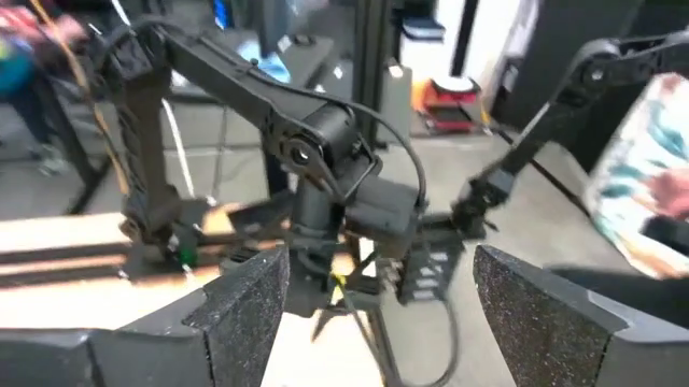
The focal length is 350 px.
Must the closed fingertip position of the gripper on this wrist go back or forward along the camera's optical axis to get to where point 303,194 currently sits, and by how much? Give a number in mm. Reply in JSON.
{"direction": "forward", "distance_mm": 251}

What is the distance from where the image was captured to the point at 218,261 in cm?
66.6

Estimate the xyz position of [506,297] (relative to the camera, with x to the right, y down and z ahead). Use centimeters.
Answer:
(4.0, 2.5, 8.7)

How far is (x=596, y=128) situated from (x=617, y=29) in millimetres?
604

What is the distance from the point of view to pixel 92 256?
2.221 ft

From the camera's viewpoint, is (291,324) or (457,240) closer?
(291,324)

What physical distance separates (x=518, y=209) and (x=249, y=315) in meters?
2.331

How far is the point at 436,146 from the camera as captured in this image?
8.920 feet

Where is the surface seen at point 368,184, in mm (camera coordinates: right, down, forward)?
(21, -13, 348)

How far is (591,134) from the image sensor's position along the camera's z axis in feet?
7.609

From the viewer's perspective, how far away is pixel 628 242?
6.282 feet

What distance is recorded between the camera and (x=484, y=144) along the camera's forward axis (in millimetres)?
2786

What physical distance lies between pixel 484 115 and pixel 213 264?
2919 mm

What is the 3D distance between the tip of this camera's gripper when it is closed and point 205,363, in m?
0.062

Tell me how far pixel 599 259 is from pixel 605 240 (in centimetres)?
19.4

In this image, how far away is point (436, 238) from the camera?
726mm

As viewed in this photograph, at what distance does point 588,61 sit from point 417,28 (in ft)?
8.750

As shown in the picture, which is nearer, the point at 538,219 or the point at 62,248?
the point at 62,248

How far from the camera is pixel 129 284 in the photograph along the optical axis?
63.3 centimetres

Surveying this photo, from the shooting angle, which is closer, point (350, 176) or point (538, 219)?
point (350, 176)

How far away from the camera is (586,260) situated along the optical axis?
71.52 inches

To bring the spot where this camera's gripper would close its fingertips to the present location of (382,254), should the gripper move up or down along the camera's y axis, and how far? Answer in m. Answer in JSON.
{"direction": "down", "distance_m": 0.040}

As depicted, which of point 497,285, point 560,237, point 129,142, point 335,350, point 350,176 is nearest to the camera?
point 497,285

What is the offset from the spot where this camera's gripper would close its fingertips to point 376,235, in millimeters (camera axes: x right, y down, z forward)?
(18, 19, 238)

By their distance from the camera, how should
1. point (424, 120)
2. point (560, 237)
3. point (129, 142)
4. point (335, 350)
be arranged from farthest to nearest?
1. point (424, 120)
2. point (560, 237)
3. point (335, 350)
4. point (129, 142)

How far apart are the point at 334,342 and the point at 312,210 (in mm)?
303

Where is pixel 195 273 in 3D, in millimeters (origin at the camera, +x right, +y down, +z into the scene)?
(-287, 144, 654)
